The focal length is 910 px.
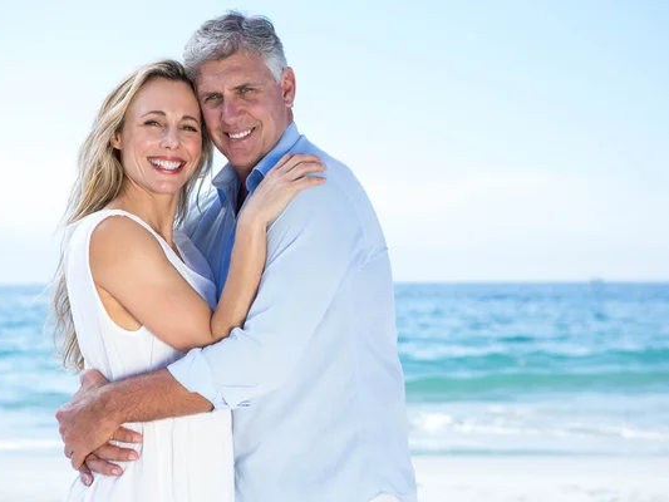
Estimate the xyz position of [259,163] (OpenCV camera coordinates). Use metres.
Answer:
(-0.22, -0.25, 2.66)

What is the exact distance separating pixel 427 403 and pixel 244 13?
9.57 m

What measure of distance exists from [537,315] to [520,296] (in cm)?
706

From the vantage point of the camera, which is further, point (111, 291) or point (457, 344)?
point (457, 344)

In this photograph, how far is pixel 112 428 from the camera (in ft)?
7.50

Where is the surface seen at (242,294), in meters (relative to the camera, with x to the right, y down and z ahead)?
(-0.23, 0.11, 2.32)

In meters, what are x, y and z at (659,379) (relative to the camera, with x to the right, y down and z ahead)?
(4.95, 1.96, 13.84)

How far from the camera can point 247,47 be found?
2.65 m

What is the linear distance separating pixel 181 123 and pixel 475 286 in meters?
40.1

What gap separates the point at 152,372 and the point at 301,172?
64cm

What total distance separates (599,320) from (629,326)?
0.94 metres

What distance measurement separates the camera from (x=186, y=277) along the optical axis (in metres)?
2.50

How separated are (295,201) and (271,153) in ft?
1.09

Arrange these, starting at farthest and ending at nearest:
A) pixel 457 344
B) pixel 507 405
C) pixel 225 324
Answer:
pixel 457 344 → pixel 507 405 → pixel 225 324

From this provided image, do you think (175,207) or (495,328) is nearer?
(175,207)

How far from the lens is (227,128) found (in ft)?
8.86

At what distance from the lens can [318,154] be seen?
2.54m

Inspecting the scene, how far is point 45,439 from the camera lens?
932 cm

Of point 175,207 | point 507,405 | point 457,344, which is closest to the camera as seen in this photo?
point 175,207

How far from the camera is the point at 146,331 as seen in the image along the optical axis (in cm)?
237

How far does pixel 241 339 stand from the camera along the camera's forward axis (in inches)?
88.0

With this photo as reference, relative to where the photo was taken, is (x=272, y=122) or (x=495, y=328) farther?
(x=495, y=328)

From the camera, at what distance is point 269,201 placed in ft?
7.76
